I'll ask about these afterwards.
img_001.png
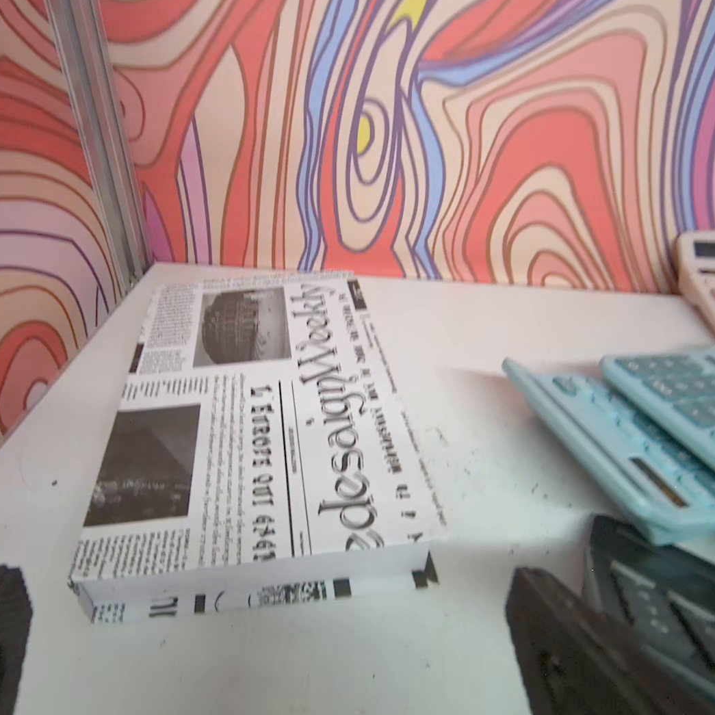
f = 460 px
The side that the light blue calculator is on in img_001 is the right.
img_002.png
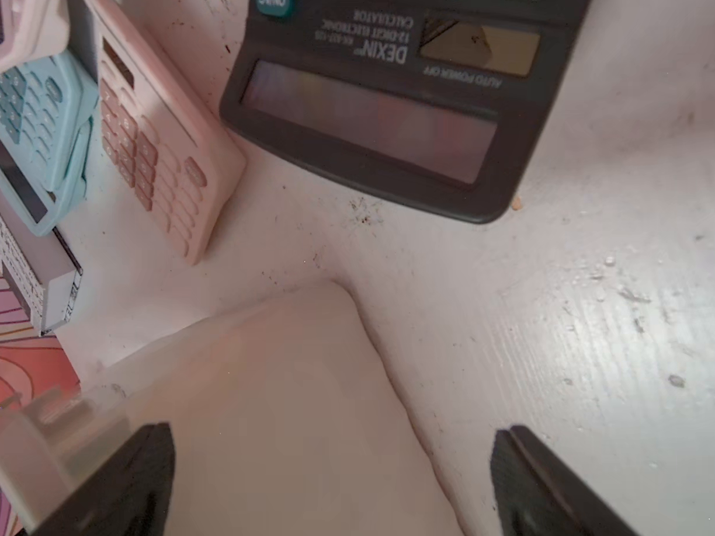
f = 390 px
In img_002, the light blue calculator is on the left.
